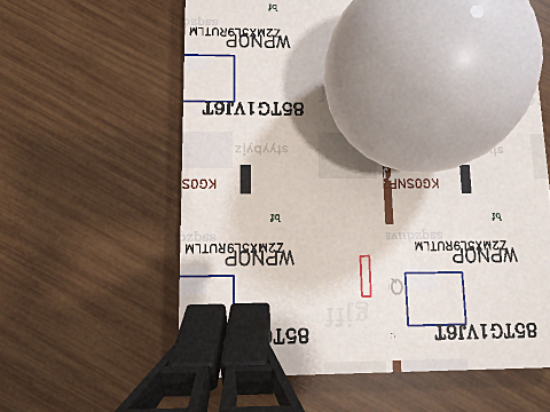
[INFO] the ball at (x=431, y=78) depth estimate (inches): 4.3
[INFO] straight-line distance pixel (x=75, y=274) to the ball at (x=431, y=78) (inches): 5.8
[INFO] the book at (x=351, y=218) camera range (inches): 6.5
